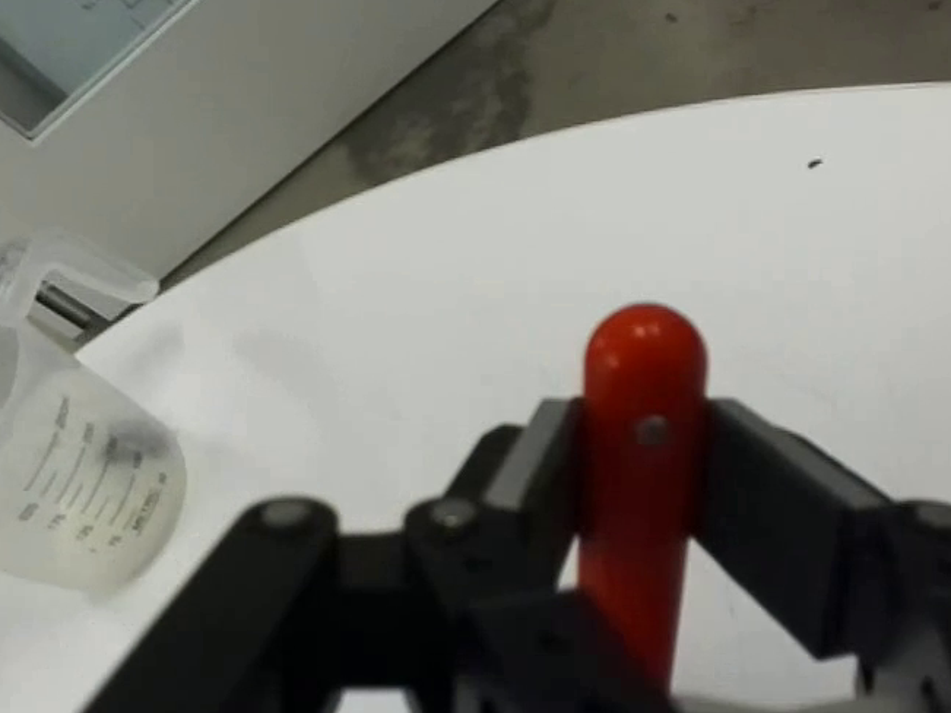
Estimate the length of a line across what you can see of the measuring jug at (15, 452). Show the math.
True span ≈ 11.3 cm
Edge pixels: (7, 574), (31, 241)
Span in the image = sqrt((31 - 7)^2 + (574 - 241)^2) = 334 px
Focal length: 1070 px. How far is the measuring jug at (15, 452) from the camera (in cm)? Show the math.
Depth = focal length * true span / span in the image = 1070 * 11.3 / 334 = 36.2 cm
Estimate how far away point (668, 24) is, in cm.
141.7
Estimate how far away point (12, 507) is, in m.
0.33
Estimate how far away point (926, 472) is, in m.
0.25
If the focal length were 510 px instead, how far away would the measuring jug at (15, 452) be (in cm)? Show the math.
Depth = focal length * true span / span in the image = 510 * 11.3 / 334 = 17.3 cm
